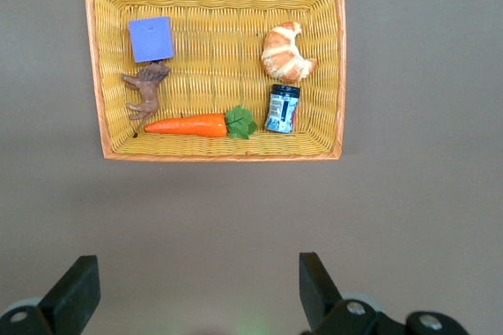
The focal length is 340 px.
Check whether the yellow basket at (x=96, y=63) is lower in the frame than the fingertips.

No.

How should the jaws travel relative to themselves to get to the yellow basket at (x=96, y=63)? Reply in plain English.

The yellow basket at (x=96, y=63) is 18.2 cm to the left, 12.6 cm up and 38.1 cm forward.

